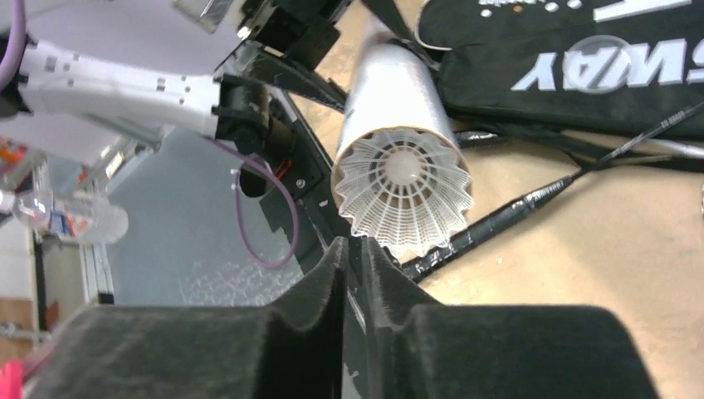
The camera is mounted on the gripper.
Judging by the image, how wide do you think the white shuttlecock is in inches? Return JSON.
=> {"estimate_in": 2.3}
